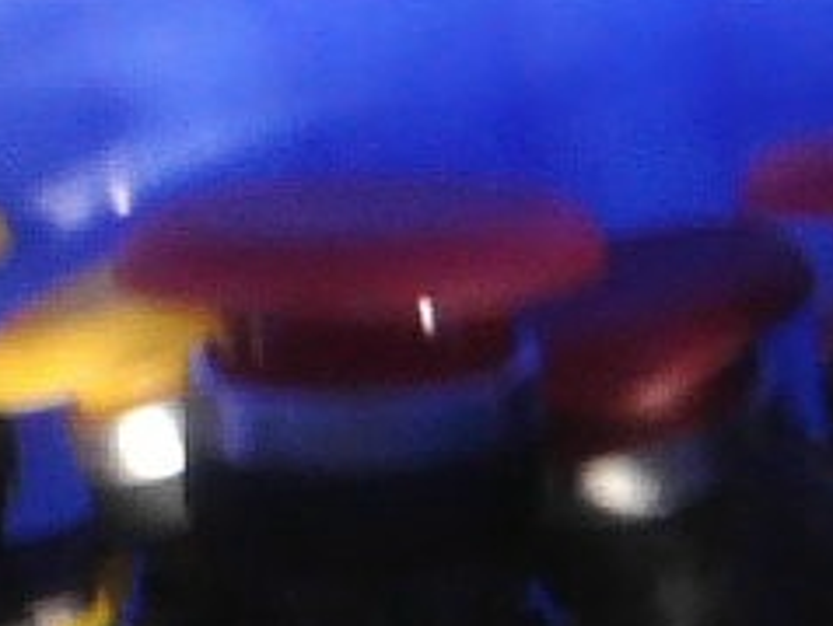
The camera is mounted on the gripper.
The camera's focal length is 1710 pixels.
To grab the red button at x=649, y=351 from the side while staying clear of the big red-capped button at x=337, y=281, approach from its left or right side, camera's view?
right

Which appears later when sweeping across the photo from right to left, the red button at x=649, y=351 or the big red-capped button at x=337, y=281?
the big red-capped button

